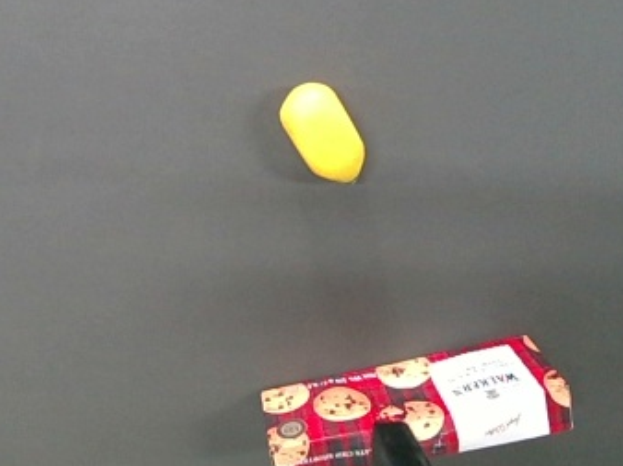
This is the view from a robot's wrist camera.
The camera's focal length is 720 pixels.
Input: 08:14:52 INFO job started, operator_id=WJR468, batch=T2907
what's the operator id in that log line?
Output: it's WJR468
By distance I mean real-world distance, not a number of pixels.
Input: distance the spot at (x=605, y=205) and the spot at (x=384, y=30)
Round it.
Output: About 9 in.
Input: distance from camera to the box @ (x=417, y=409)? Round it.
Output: About 24 in.
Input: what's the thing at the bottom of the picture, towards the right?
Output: it's a red tartan walkers box with cookies pictured on it.
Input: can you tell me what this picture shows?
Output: a smooth yellow rounded object and a red walkers cookie box sit on a plain dark grey surface, with a black gripper tip poking in at the bottom edge.
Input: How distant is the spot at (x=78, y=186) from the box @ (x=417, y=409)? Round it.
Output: About 13 in.
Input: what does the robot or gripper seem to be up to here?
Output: it seems to be positioned over a packaged food item, maybe about to pick it up, though that's not certain from one photo.
